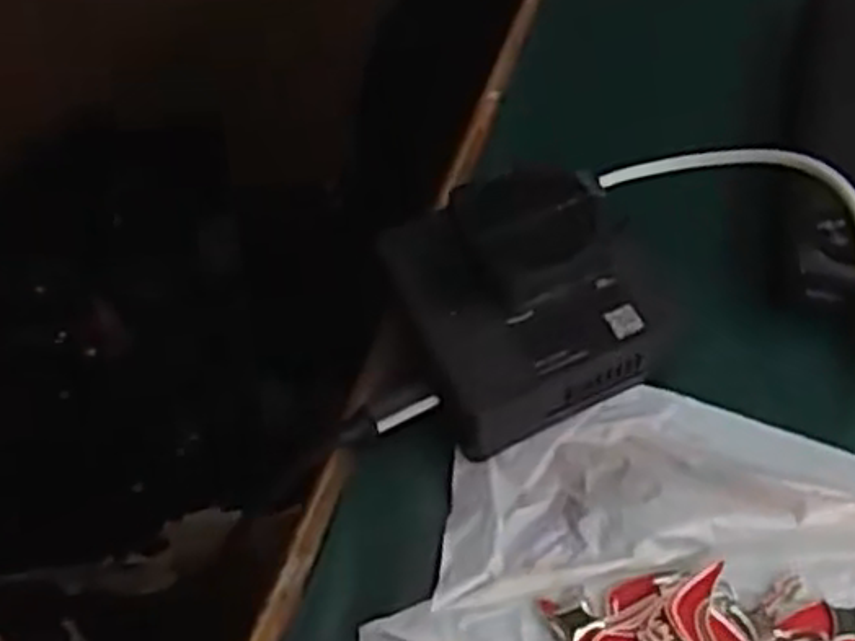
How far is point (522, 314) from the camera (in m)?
0.305
